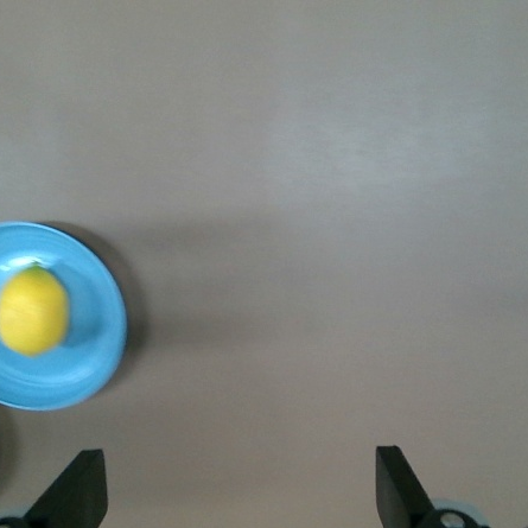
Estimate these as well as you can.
To be in line with the blue plate seen at [84, 355], the fingertips should slide 0.184 m to the left.
